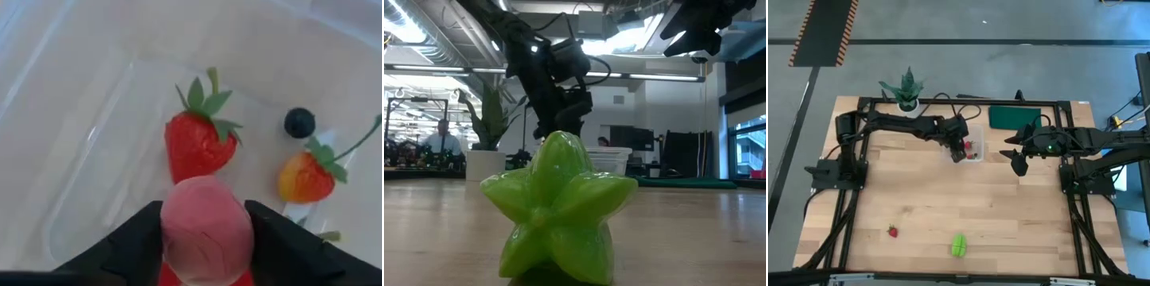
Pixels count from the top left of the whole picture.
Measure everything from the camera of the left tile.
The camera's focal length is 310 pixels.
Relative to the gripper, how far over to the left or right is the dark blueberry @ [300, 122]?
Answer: 5.6 centimetres right
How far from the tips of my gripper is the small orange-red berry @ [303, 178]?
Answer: 6.5 centimetres
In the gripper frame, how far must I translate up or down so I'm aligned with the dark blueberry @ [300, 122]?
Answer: 2.1 centimetres up
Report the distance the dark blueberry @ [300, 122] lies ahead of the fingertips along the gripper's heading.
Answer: 5.8 centimetres
